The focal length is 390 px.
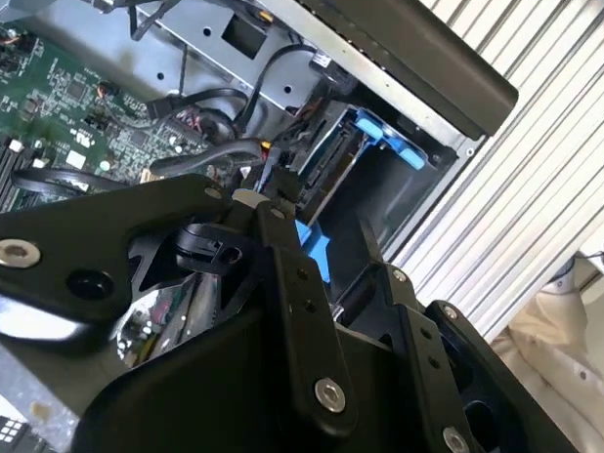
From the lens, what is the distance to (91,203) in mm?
80

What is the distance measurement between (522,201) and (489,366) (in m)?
0.380

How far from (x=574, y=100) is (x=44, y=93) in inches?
19.13

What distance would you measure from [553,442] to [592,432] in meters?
0.601

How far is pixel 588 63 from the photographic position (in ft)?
1.211

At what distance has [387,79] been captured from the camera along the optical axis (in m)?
0.196

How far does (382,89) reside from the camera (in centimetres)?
19.8

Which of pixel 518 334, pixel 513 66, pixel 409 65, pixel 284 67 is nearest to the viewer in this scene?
pixel 409 65

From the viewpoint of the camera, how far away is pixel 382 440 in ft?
0.224

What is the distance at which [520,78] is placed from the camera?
0.368 m

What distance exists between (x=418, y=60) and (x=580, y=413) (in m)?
0.610

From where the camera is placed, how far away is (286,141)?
0.267 metres

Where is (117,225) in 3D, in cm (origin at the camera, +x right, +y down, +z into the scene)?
(-3.8, 0.0, 7.9)

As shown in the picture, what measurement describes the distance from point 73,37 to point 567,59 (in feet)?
1.451

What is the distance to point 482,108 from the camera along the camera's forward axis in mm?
206

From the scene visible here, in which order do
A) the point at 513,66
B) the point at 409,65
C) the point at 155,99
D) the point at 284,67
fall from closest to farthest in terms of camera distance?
the point at 409,65 → the point at 284,67 → the point at 155,99 → the point at 513,66

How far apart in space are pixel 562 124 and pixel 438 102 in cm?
27.2

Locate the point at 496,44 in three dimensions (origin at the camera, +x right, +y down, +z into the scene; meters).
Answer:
(0.181, -0.170, 0.356)

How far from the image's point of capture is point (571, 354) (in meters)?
0.659

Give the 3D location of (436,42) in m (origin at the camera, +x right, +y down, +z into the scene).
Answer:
(0.068, -0.093, 0.193)

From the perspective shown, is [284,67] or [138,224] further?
[284,67]

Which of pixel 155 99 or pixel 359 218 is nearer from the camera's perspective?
pixel 359 218

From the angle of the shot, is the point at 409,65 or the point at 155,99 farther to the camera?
the point at 155,99
